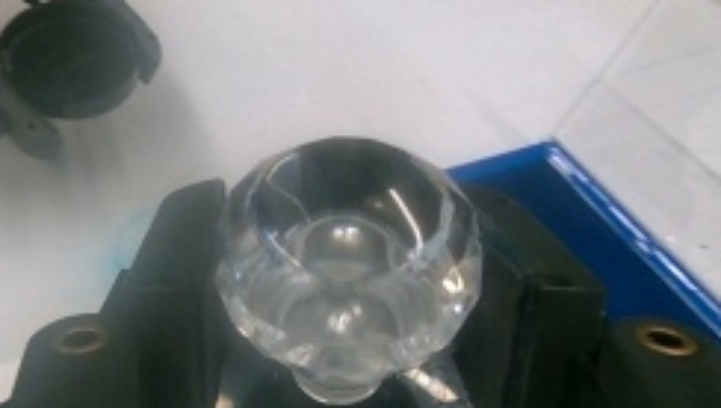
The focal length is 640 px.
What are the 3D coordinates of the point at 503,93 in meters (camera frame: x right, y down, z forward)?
(0.075, -0.059, 0.357)

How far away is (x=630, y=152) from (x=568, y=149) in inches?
1.21

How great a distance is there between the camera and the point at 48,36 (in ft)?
0.769

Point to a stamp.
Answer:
[344, 252]

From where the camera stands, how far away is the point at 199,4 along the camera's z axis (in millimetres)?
389

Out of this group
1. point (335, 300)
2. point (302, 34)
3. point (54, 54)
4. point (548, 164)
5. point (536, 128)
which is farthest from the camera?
point (302, 34)

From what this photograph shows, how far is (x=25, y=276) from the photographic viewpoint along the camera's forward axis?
0.789 ft

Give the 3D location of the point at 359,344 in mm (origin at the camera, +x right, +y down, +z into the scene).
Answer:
(0, 16, 74)

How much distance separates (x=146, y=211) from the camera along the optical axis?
0.889 ft

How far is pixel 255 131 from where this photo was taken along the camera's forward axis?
31.5 cm

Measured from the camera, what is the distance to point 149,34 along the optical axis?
257 millimetres

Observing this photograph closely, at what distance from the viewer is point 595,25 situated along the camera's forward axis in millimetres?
416

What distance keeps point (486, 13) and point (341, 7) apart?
3.55 inches

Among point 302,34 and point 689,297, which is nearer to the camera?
point 689,297

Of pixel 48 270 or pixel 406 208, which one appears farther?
pixel 48 270

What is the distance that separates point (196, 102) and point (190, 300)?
268 millimetres

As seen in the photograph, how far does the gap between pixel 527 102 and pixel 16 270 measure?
263 mm

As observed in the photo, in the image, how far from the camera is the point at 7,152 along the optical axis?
0.940 ft
